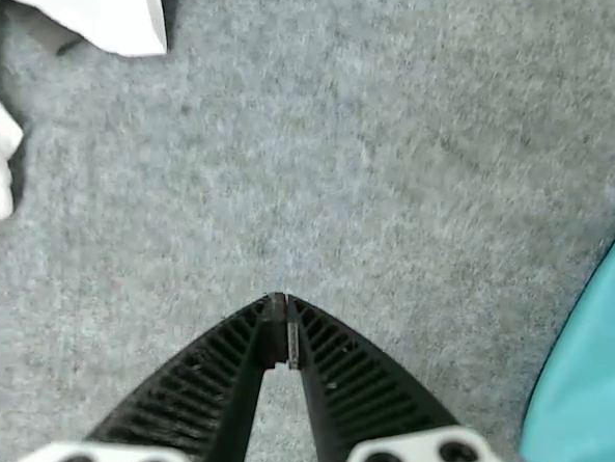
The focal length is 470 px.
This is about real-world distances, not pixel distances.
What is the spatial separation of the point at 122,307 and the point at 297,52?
143mm

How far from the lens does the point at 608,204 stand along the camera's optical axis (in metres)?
0.22

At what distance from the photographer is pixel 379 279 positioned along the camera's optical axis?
0.23 metres

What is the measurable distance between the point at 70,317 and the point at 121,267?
3.7cm

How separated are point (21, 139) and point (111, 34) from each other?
6.2 cm

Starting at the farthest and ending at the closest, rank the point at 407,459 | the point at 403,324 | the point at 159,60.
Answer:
the point at 403,324, the point at 159,60, the point at 407,459

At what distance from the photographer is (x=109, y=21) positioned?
185 mm

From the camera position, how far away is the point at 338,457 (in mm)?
77

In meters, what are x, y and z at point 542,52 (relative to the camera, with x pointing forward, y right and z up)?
(0.209, 0.103, 0.078)

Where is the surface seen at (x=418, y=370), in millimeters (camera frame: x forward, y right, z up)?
(241, 56, -71)

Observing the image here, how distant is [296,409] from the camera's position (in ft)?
0.80

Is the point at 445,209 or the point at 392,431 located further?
the point at 445,209

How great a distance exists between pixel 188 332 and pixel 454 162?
15.1 cm

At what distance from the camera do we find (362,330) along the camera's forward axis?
235 millimetres

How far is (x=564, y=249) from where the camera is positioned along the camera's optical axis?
228 mm

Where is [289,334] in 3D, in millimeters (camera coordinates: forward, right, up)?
(118, -4, -26)

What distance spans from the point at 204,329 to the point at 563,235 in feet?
0.59

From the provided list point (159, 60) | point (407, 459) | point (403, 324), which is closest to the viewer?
point (407, 459)

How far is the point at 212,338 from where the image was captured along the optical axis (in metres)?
0.11

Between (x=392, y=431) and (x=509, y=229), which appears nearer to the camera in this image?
(x=392, y=431)

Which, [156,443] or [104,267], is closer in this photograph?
[156,443]

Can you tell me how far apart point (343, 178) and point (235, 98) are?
59 millimetres

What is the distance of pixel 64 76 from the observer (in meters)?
0.20
